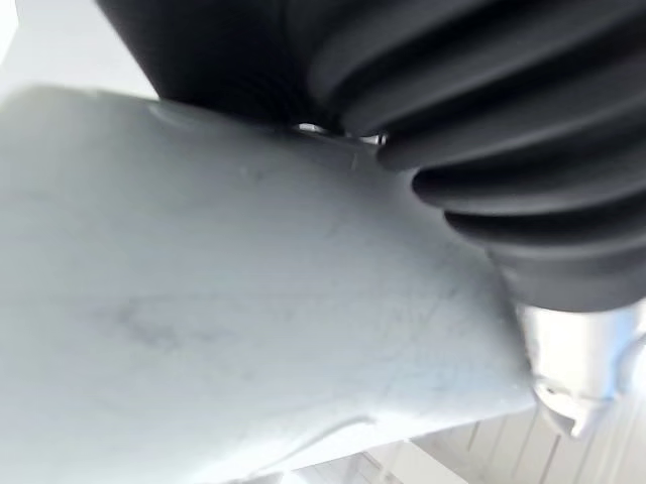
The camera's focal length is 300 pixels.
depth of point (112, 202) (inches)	2.4
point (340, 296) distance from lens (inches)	2.5
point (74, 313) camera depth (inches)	3.4
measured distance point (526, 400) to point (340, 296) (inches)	4.0
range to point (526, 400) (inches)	4.6
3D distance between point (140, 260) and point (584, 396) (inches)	4.8
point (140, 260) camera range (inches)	3.0
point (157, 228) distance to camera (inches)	2.6
